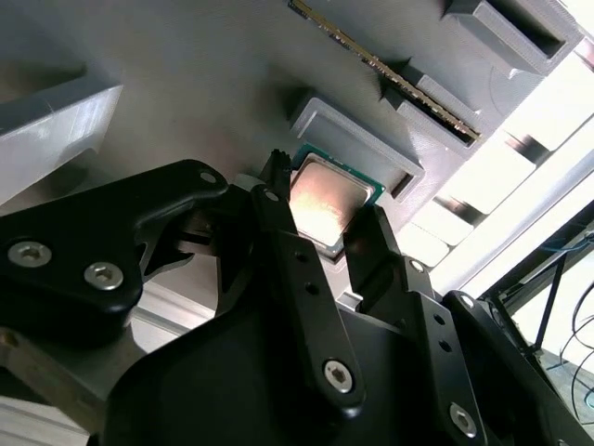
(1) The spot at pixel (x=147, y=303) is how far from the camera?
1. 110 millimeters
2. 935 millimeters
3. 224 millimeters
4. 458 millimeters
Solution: 3.
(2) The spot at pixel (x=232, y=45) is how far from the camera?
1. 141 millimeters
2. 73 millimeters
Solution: 1.
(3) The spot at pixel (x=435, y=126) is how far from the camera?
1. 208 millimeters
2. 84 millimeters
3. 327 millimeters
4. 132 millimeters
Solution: 4.
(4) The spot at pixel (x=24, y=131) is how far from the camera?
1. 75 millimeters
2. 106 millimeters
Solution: 2.
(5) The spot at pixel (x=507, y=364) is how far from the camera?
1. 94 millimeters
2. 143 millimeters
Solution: 1.
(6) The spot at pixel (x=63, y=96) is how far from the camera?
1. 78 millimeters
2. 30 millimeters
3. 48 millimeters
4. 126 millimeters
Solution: 4.
